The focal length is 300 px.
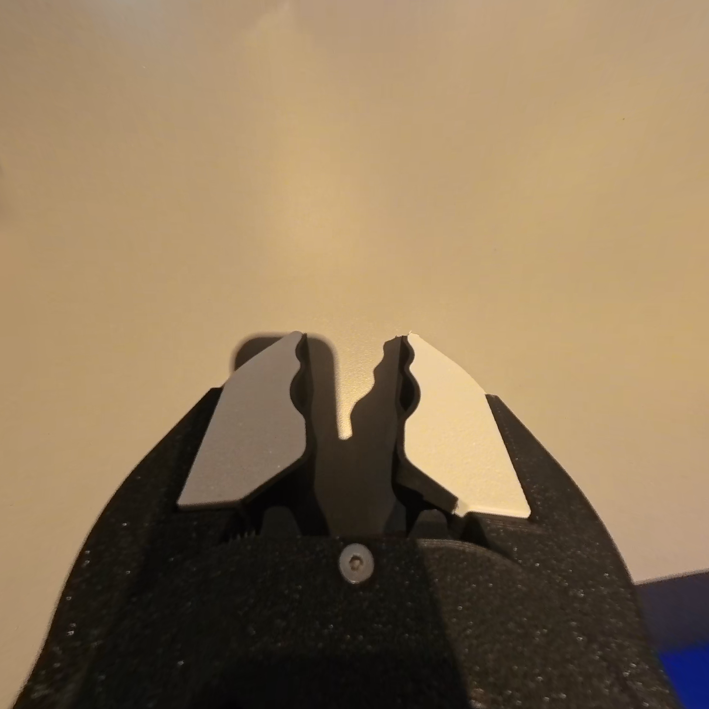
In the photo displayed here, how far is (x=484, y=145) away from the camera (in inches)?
7.06

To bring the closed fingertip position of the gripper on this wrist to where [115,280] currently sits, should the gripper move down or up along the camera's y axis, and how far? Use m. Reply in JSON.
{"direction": "up", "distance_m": 0.026}

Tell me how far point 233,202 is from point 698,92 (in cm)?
31.3

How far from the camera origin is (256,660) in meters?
0.039

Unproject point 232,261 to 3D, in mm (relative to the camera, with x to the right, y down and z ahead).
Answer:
(-63, -48, 154)

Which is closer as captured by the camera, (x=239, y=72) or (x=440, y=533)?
(x=440, y=533)

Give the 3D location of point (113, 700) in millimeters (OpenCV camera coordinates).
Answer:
(-29, 42, 36)

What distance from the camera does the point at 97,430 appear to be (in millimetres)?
133

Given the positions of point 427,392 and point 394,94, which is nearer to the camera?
point 427,392

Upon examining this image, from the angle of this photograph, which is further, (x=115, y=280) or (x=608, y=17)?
(x=608, y=17)

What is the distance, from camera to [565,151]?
0.599 feet

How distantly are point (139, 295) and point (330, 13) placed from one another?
215mm

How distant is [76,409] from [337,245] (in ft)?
0.477

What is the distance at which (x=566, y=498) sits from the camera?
0.204 feet

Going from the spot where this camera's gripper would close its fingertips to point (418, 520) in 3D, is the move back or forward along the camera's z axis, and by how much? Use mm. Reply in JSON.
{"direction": "back", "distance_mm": 85}

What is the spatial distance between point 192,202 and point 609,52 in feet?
0.953

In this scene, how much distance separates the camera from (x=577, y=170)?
0.592 feet

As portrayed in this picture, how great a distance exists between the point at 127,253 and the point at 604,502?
26.4 centimetres

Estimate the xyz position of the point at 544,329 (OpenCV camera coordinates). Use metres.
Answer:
(0.101, -0.013, 0.159)

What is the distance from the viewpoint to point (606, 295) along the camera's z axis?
0.541ft

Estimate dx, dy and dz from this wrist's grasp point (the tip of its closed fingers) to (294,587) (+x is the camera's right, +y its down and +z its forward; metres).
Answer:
(-0.009, 0.046, -0.098)

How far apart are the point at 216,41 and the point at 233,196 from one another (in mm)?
108

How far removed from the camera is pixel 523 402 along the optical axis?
5.89 inches

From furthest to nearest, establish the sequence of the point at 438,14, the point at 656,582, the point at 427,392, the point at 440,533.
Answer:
the point at 438,14 > the point at 656,582 > the point at 427,392 > the point at 440,533

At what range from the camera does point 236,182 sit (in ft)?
0.535

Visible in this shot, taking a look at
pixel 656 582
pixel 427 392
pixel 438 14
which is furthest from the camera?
pixel 438 14

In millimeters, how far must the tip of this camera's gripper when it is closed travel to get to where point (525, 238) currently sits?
115
